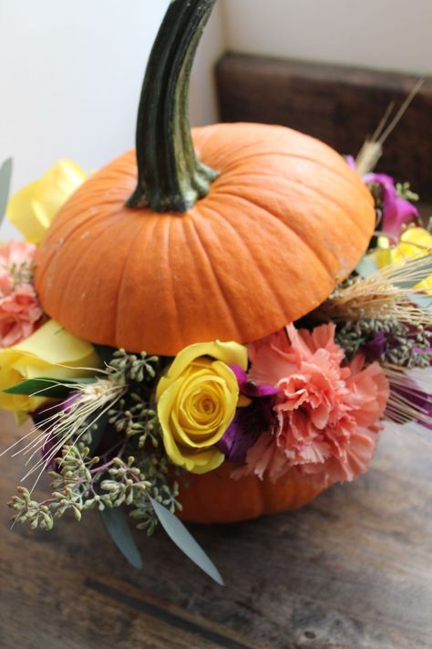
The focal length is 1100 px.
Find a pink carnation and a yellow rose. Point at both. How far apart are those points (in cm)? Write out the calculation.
Pink carnation: at (315, 408), depth ≈ 51.4 cm
Yellow rose: at (199, 403), depth ≈ 51.0 cm
Gap across the image ≈ 5.5 cm
Depth gap = 51.4 - 51.0 = 0.4 cm
Total distance = sqrt(gap across the image^2 + depth gap^2) = sqrt(5.5^2 + 0.4^2) = 5.5 cm
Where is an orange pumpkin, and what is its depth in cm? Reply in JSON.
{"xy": [241, 497], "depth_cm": 57.0}
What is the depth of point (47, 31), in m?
0.75
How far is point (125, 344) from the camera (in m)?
0.54
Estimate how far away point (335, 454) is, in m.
0.52
